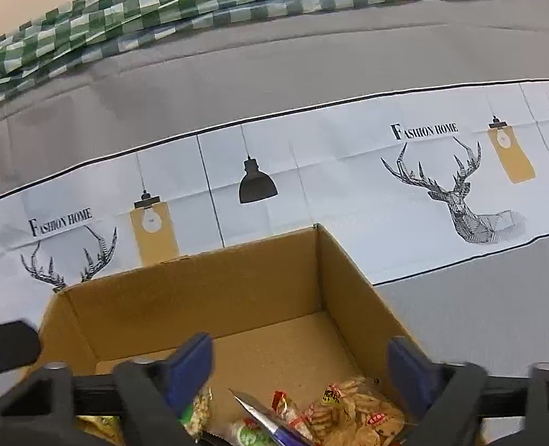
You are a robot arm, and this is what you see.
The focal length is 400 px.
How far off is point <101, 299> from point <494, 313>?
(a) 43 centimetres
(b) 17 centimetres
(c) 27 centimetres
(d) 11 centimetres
a
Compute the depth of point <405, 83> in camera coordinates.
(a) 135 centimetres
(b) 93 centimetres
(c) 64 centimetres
c
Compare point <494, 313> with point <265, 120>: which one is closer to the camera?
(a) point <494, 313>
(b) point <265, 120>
a
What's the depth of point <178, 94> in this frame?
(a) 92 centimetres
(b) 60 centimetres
b
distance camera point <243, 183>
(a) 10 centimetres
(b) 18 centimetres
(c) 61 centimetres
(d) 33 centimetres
c
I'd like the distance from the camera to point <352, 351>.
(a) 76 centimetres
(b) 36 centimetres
b
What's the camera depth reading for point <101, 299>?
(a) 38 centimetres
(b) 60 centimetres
a
